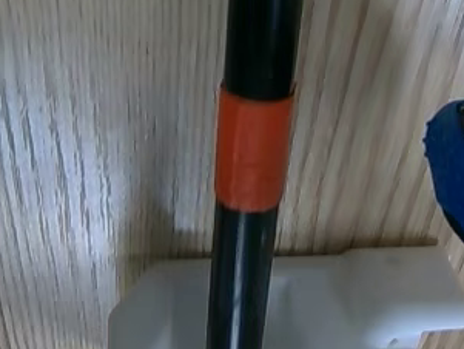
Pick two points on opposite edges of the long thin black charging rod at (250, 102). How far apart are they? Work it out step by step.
Actual span ≈ 1.1 cm
Edges: (221, 100), (290, 105)
Span in pixels = √((290 − 221)² + (105 − 100)²) = 69 px
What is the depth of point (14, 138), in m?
0.125
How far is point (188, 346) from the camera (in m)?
0.137
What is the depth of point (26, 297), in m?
0.150
